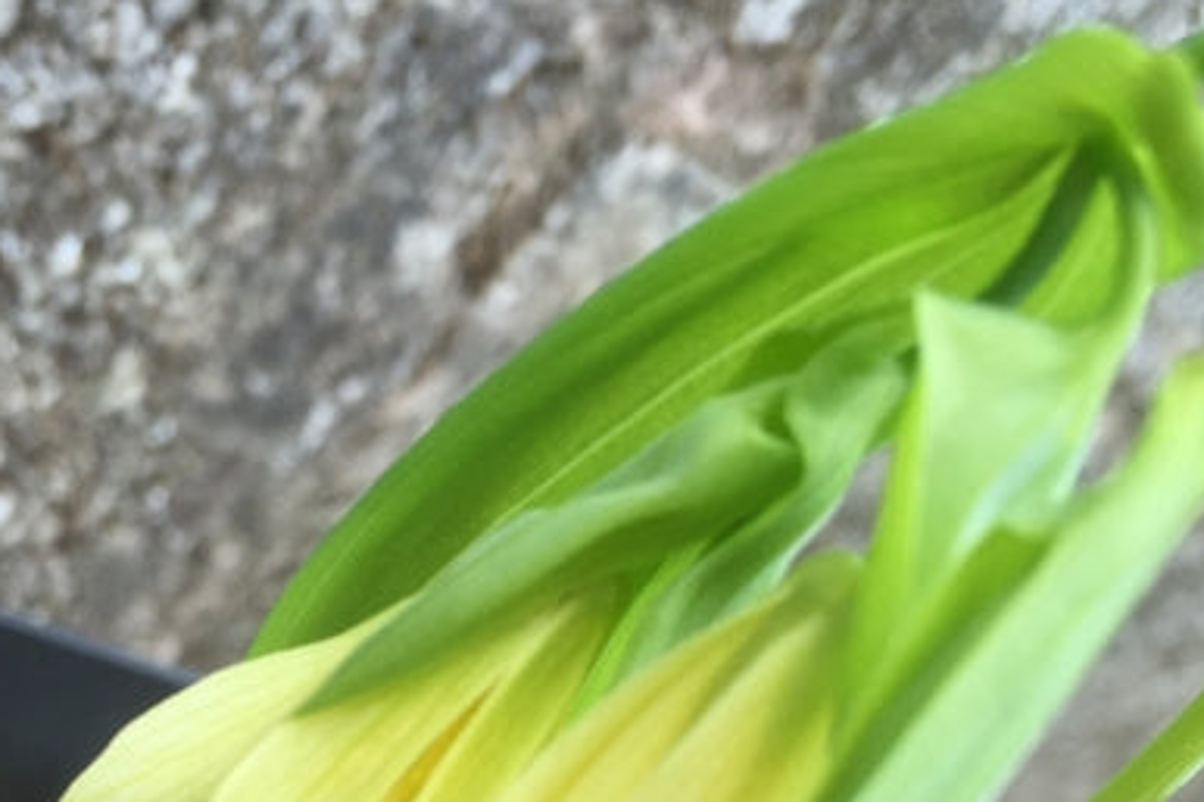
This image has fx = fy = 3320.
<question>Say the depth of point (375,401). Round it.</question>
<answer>38 centimetres.</answer>
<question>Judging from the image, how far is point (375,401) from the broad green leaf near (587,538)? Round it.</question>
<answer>20 centimetres.</answer>
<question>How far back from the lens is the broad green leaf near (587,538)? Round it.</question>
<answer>18 centimetres.</answer>
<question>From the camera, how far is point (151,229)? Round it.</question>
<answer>35 centimetres.</answer>
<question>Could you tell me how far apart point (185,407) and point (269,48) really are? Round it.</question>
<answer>5 centimetres.</answer>
